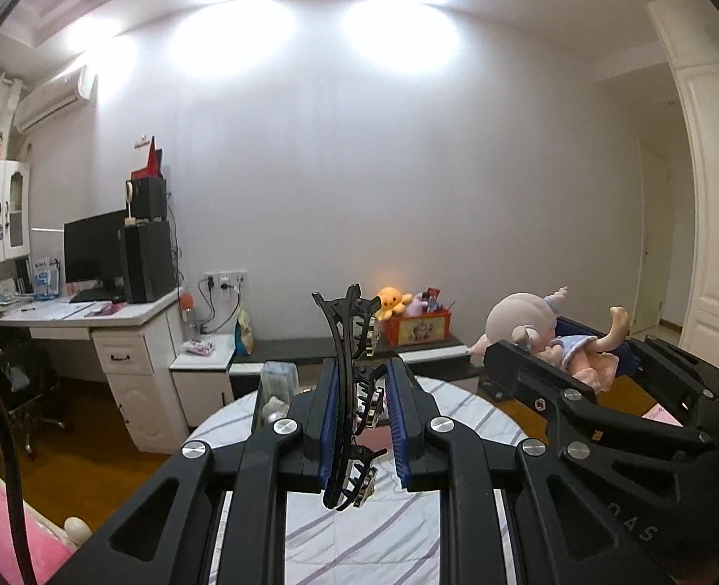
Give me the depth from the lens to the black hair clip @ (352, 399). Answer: around 10.1 cm
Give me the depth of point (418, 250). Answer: around 161.8 cm
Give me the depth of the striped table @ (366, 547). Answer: around 23.9 cm
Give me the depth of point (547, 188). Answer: around 168.8 cm
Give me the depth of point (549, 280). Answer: around 183.8 cm
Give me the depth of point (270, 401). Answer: around 44.6 cm
